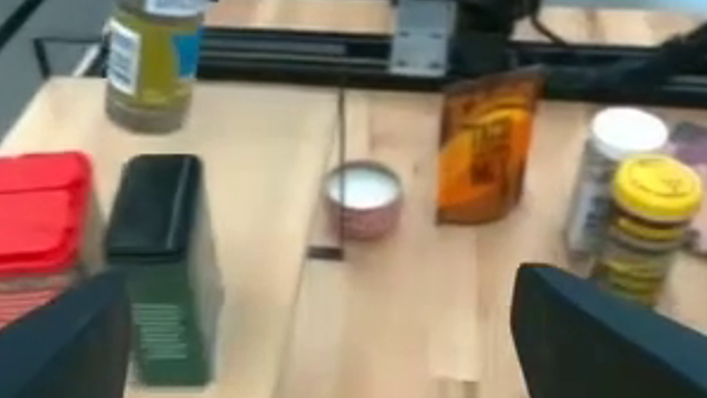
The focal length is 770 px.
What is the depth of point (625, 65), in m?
0.69
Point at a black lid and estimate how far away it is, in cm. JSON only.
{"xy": [155, 209], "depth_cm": 29.0}
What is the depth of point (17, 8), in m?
2.52
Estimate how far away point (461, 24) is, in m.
0.72
